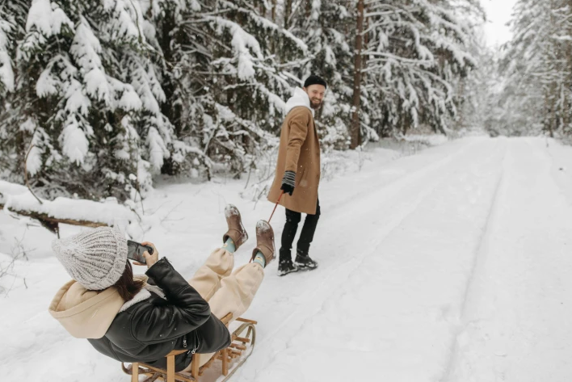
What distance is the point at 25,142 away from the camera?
6083 millimetres

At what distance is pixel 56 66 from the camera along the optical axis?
5.82m

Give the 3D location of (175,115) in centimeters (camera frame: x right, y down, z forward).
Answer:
(-260, -179, 848)

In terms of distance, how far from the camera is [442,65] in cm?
1550

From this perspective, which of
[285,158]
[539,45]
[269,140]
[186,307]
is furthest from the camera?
[539,45]

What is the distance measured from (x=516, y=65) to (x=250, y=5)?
28062mm

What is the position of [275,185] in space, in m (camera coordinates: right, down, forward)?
(-0.12, -0.07, 4.16)

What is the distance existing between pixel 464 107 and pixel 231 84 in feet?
141

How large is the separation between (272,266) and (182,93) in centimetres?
537

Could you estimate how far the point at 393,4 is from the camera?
1410 centimetres

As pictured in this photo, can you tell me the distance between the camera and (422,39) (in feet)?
47.0

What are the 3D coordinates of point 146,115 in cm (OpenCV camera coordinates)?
(-279, -150, 719)

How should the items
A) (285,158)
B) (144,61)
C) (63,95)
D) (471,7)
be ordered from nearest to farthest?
1. (285,158)
2. (63,95)
3. (144,61)
4. (471,7)

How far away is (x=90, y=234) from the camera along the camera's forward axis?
1.70 metres

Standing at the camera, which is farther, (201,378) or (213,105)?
(213,105)

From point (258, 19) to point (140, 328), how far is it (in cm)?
815

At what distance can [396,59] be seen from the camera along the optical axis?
13895 mm

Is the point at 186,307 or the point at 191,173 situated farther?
the point at 191,173

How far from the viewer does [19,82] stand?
5.80 metres

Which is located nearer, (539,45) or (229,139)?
(229,139)

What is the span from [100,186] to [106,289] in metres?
5.72

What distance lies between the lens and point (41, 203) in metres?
4.41

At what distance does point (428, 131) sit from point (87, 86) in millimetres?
24991
